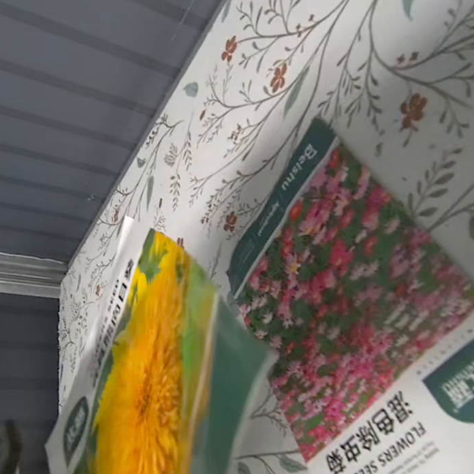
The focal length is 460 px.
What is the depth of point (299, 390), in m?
0.242
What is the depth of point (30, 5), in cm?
39.5
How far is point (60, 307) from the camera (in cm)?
79.2
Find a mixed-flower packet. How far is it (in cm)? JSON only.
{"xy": [418, 391], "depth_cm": 18.3}
